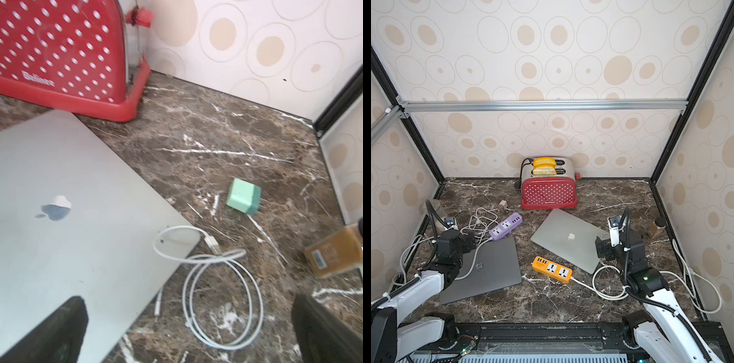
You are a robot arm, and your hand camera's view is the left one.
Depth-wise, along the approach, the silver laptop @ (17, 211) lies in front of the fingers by 14.6 centimeters.
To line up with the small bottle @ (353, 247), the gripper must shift right.
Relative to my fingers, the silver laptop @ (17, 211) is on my left.
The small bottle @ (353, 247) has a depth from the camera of 24.8 centimeters.
